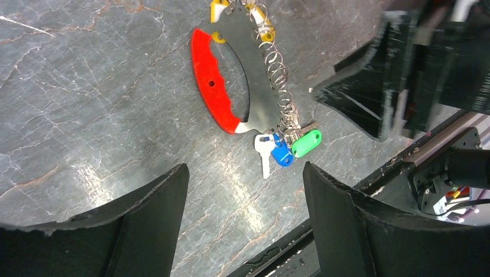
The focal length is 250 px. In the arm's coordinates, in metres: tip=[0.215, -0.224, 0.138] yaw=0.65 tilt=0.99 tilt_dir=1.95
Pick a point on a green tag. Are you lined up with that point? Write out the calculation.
Green tag: pixel (308, 141)
Going straight down, the gripper lands at: (201, 162)
Offset right in the picture ≈ 0.136 m
Offset up in the picture ≈ 0.025 m
Picture right, in the arm's axes = (cos(yaw), sin(yaw)) = (cos(0.65), sin(0.65)) = (0.796, 0.605)
Picture up, in the arm's axes = (-sin(yaw), cos(yaw)) = (-0.605, 0.796)
Move = offset right × picture right + offset up × picture up = 0.136 × (0.796, 0.605) + 0.025 × (-0.605, 0.796) = (0.093, 0.102) m
Target = tip + move = (0.215, -0.224) + (0.093, 0.102) = (0.308, -0.122) m
Distance to move = √(0.093² + 0.102²) = 0.138 m
Lined up (within 0.02 m)? 0.138 ≥ 0.02, so no
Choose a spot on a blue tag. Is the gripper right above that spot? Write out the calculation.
Blue tag: pixel (283, 156)
Going straight down, the gripper lands at: (201, 162)
Offset right in the picture ≈ 0.100 m
Offset up in the picture ≈ 0.007 m
Picture right, in the arm's axes = (cos(yaw), sin(yaw)) = (cos(0.65), sin(0.65)) = (0.796, 0.605)
Picture up, in the arm's axes = (-sin(yaw), cos(yaw)) = (-0.605, 0.796)
Move = offset right × picture right + offset up × picture up = 0.100 × (0.796, 0.605) + 0.007 × (-0.605, 0.796) = (0.075, 0.066) m
Target = tip + move = (0.215, -0.224) + (0.075, 0.066) = (0.290, -0.158) m
Distance to move = √(0.075² + 0.066²) = 0.100 m
Lined up (within 0.02 m)? 0.100 ≥ 0.02, so no
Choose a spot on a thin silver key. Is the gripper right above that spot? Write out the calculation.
Thin silver key: pixel (264, 146)
Going straight down, the gripper lands at: (201, 162)
Offset right in the picture ≈ 0.074 m
Offset up in the picture ≈ 0.018 m
Picture right, in the arm's axes = (cos(yaw), sin(yaw)) = (cos(0.65), sin(0.65)) = (0.796, 0.605)
Picture up, in the arm's axes = (-sin(yaw), cos(yaw)) = (-0.605, 0.796)
Move = offset right × picture right + offset up × picture up = 0.074 × (0.796, 0.605) + 0.018 × (-0.605, 0.796) = (0.048, 0.059) m
Target = tip + move = (0.215, -0.224) + (0.048, 0.059) = (0.263, -0.165) m
Distance to move = √(0.048² + 0.059²) = 0.076 m
Lined up (within 0.02 m)? 0.076 ≥ 0.02, so no
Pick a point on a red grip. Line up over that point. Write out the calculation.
Red grip: pixel (210, 81)
Going straight down, the gripper lands at: (201, 162)
Offset right in the picture ≈ 0.007 m
Offset up in the picture ≈ 0.089 m
Picture right, in the arm's axes = (cos(yaw), sin(yaw)) = (cos(0.65), sin(0.65)) = (0.796, 0.605)
Picture up, in the arm's axes = (-sin(yaw), cos(yaw)) = (-0.605, 0.796)
Move = offset right × picture right + offset up × picture up = 0.007 × (0.796, 0.605) + 0.089 × (-0.605, 0.796) = (-0.048, 0.075) m
Target = tip + move = (0.215, -0.224) + (-0.048, 0.075) = (0.167, -0.149) m
Distance to move = √((-0.048)² + 0.075²) = 0.089 m
Already lined up (within 0.02 m)? 0.089 ≥ 0.02, so no
